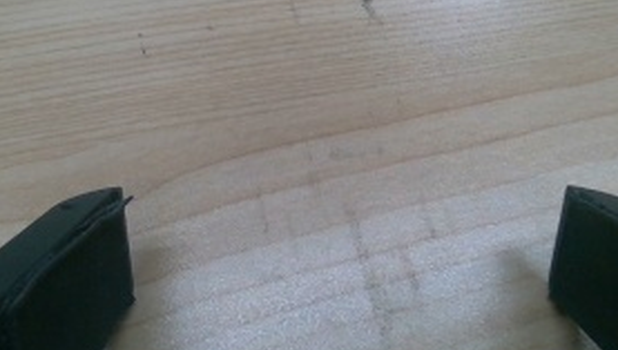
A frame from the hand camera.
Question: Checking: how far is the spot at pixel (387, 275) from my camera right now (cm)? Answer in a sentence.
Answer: The spot at pixel (387, 275) has a depth from the camera of 10.5 centimeters.

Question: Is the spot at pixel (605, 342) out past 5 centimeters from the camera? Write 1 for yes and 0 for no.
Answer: 1

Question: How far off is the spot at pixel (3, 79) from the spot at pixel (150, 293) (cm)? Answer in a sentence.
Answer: In the real scene, the spot at pixel (150, 293) and the spot at pixel (3, 79) are separated by 7.4 centimeters, point to point.

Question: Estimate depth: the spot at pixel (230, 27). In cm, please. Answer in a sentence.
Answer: The distance between the lens and the spot at pixel (230, 27) is 13.6 centimeters.

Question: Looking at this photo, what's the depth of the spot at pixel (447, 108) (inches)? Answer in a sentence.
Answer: The spot at pixel (447, 108) is at a depth of 5.0 inches.

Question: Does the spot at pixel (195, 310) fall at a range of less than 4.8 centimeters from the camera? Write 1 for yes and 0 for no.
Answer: 0

